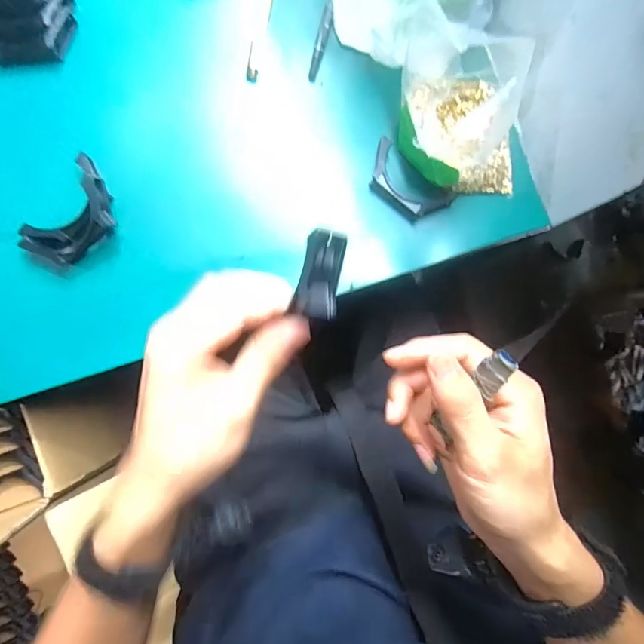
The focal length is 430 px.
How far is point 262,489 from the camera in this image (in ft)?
1.577

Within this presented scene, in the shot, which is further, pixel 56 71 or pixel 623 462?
pixel 623 462

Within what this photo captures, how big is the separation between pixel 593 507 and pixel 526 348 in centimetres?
36.2

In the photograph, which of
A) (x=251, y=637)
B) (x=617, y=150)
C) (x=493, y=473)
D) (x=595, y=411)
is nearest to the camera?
(x=493, y=473)

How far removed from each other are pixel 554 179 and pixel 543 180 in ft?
0.049

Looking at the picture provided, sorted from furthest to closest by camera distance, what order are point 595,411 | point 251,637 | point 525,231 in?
point 595,411, point 525,231, point 251,637

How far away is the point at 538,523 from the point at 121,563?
0.224 metres

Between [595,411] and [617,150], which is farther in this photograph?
[595,411]

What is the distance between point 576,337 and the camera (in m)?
0.946

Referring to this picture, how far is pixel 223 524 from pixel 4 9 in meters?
0.505

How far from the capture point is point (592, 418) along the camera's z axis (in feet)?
3.079

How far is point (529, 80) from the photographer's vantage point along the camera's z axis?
0.397 meters

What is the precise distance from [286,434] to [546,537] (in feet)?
1.101

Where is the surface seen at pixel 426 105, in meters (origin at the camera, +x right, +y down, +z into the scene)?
(0.101, -0.209, 0.412)

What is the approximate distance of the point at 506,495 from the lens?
207 millimetres

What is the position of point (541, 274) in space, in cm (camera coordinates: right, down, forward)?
(49.8, -10.8, 96.3)

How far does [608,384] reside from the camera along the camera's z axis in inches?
36.93

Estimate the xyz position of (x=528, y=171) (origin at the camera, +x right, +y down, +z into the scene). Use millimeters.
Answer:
(208, -152, 429)

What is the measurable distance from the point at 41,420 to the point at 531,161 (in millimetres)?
585

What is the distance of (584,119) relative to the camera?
1.165 feet

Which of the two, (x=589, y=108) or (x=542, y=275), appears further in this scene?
(x=542, y=275)

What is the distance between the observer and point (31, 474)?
0.463m

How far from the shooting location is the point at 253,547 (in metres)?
0.447
